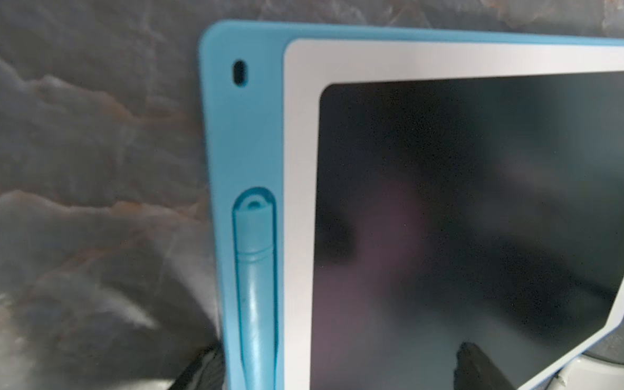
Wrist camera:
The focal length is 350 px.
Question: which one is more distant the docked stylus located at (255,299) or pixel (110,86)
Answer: the docked stylus located at (255,299)

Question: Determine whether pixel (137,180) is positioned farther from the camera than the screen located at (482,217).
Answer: no

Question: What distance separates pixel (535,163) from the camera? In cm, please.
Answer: 12.4cm

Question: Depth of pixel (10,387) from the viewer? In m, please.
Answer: 0.078m

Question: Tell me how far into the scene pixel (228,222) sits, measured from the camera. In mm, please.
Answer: 80mm

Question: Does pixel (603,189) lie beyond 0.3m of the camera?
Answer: no

